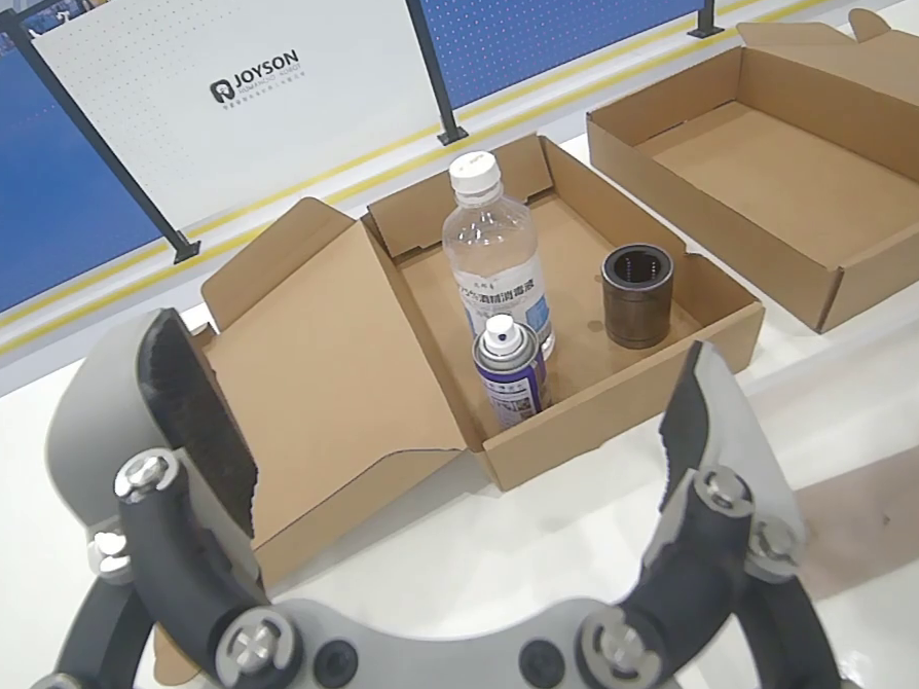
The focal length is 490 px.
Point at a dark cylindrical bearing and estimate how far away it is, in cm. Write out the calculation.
Position in the image: (637, 274)
Opposite edges: (638, 244), (638, 348)
Size in the image = 348 − 244 = 104 px
Actual size ≈ 8.1 cm
Depth = focal length × actual size ÷ size in the image = 490 × 8.1 ÷ 104 = 38.2 cm
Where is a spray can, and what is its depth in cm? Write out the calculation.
Position in the image: (510, 361)
Opposite edges: (482, 379), (542, 355)
Size in the image = √((542 − 482)² + (379 − 355)²) = 65 px
Actual size ≈ 4.1 cm
Depth = focal length × actual size ÷ size in the image = 490 × 4.1 ÷ 65 = 30.9 cm
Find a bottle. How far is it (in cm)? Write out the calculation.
Position in the image: (491, 244)
Opposite edges: (454, 272), (538, 246)
Size in the image = √((538 − 454)² + (272 − 246)²) = 88 px
Actual size ≈ 5.9 cm
Depth = focal length × actual size ÷ size in the image = 490 × 5.9 ÷ 88 = 32.9 cm
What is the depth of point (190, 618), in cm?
6.5
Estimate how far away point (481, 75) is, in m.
2.385
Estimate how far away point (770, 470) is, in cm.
8.6
